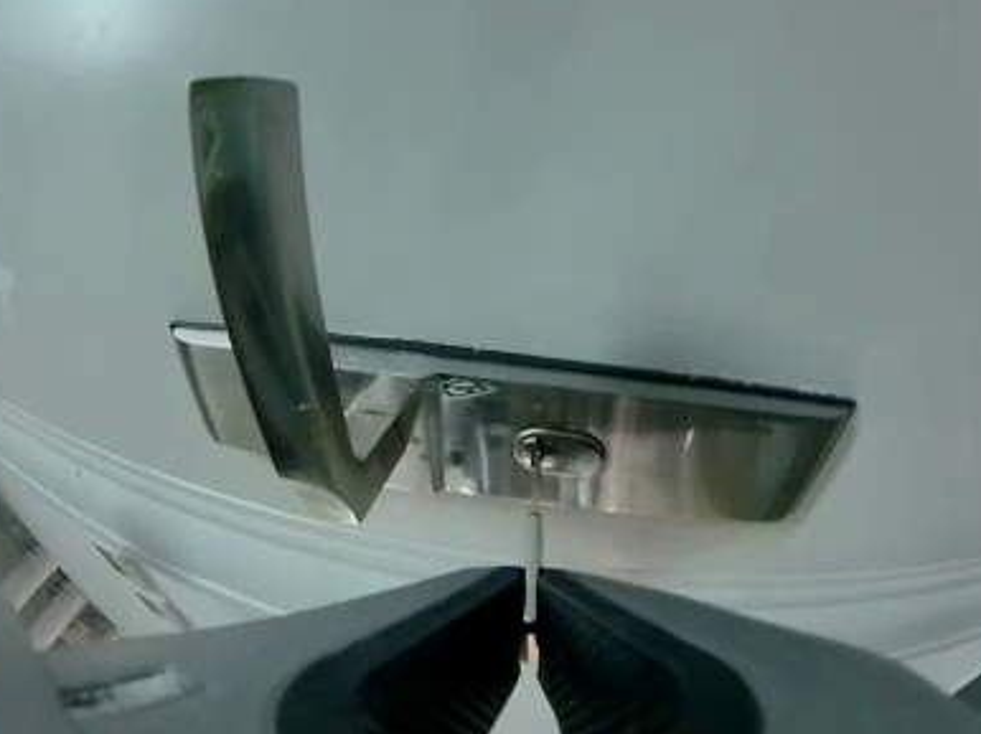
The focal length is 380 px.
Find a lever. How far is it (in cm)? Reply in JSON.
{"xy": [268, 285], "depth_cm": 7.7}
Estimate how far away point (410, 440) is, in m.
0.153
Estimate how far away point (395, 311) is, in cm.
13.8
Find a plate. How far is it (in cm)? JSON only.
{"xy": [738, 450], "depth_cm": 14.2}
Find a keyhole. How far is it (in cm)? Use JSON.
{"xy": [557, 455], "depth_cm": 15.0}
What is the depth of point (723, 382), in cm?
13.7
